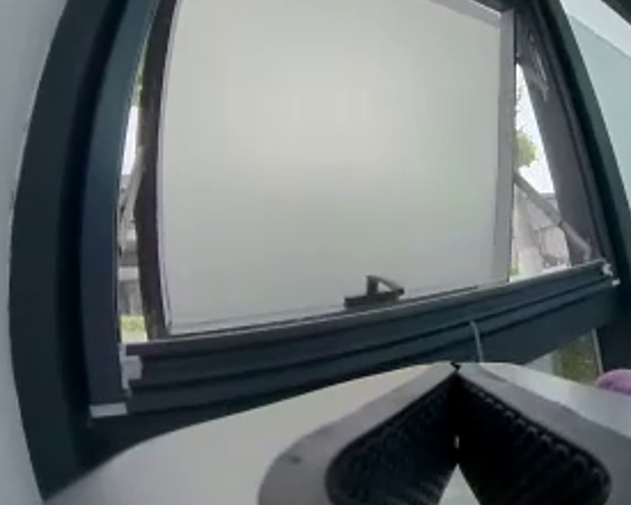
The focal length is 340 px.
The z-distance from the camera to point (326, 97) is 0.619 metres.
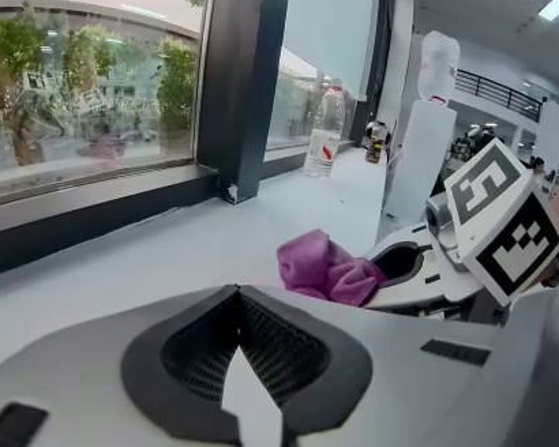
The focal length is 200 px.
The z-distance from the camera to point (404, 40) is 1.704 metres.
